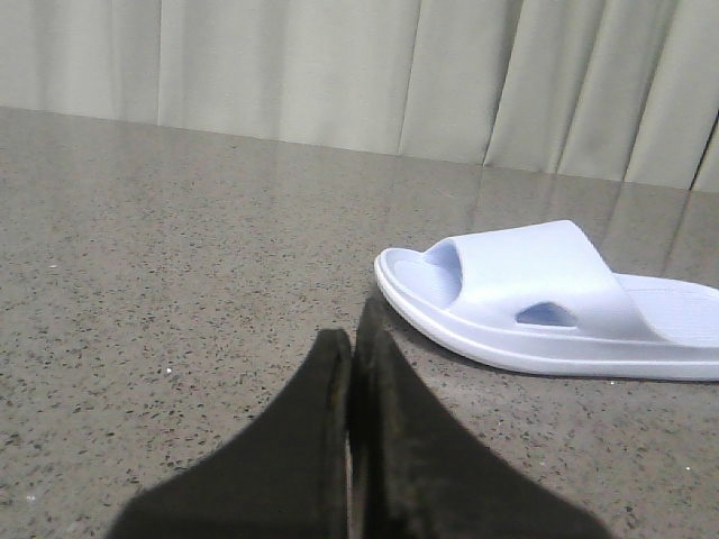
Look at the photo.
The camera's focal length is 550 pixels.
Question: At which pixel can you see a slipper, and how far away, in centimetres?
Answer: x=539, y=297, 29.2 cm

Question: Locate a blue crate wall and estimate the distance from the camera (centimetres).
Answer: not in view

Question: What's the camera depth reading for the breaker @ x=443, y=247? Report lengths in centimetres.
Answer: not in frame

